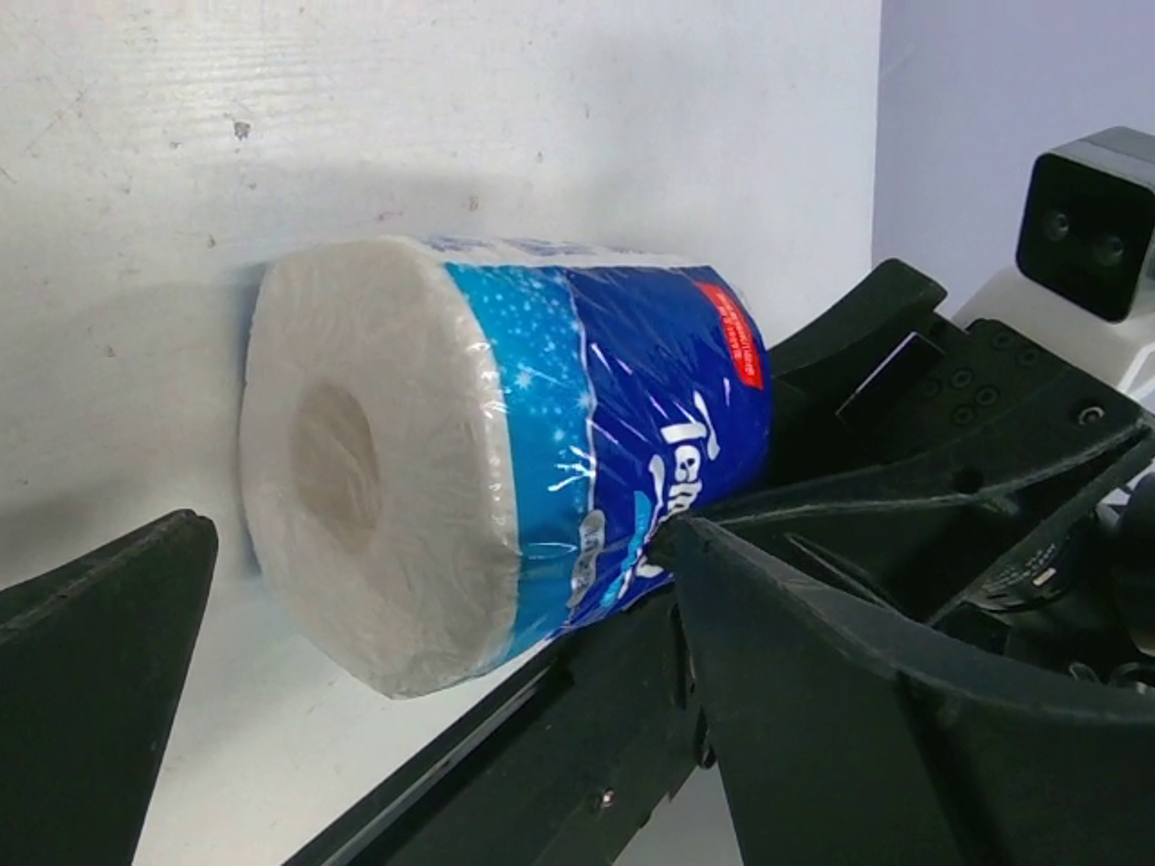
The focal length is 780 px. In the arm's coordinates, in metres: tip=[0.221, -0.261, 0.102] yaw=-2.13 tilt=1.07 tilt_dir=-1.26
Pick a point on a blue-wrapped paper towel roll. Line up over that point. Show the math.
Blue-wrapped paper towel roll: at (506, 401)
Where the gripper would land: (439, 531)
Error right in the picture ≈ 0.011 m
Error up in the picture ≈ 0.024 m
Picture right, in the arm's axes = (cos(yaw), sin(yaw)) = (cos(-2.13), sin(-2.13)) = (-0.531, -0.848)
Picture up, in the arm's axes = (-sin(yaw), cos(yaw)) = (0.848, -0.531)
Move = error right × picture right + error up × picture up = 0.011 × (-0.531, -0.848) + 0.024 × (0.848, -0.531) = (0.015, -0.022) m
New position = tip + move = (0.221, -0.261) + (0.015, -0.022) = (0.236, -0.283) m
Distance to move = √(0.015² + (-0.022)²) = 0.027 m
Lined up before the move (within 0.02 m)? 0.027 ≥ 0.02, so no
